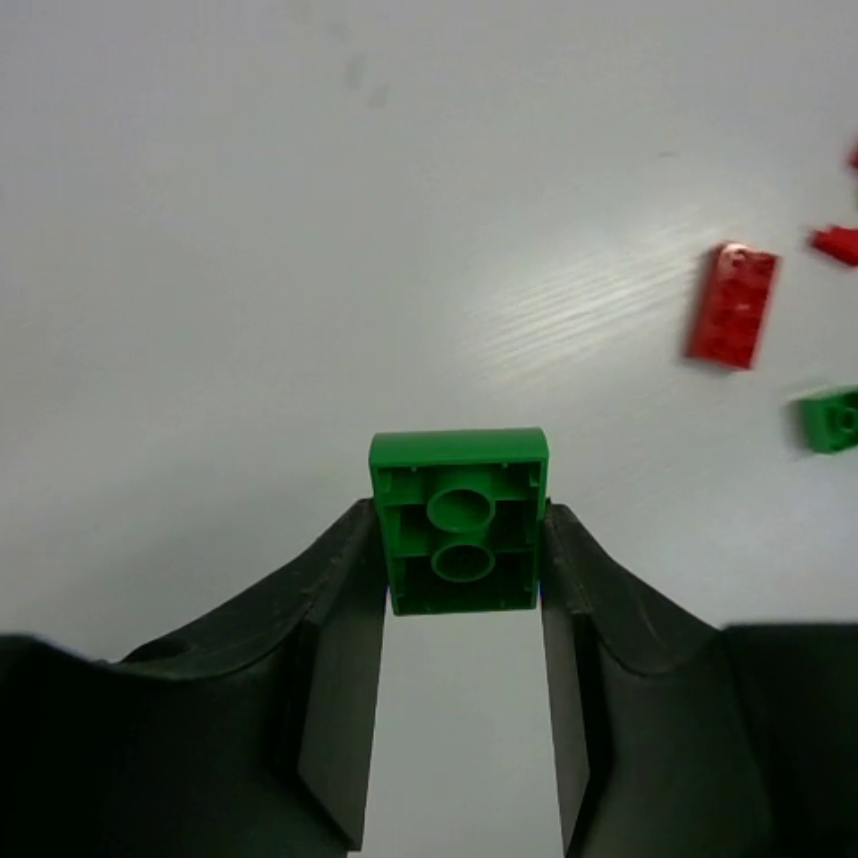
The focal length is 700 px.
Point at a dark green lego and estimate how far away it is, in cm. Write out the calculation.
Location: (841, 420)
Endpoints: (832, 392), (846, 447)
Size in pixels = √((846 − 832)² + (447 − 392)²) = 57 px
Physical size ≈ 3.2 cm
Depth = focal length × physical size / size in pixels = 700 × 3.2 / 57 = 39.3 cm
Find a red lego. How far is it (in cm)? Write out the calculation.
Location: (742, 272)
Endpoints: (718, 362), (747, 247)
Size in pixels = √((747 − 718)² + (362 − 247)²) = 119 px
Physical size ≈ 6.1 cm
Depth = focal length × physical size / size in pixels = 700 × 6.1 / 119 = 35.9 cm
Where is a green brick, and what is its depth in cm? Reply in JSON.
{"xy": [460, 496], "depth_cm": 13.8}
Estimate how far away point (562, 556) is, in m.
0.110
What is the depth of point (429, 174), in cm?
36.3
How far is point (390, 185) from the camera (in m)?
0.360
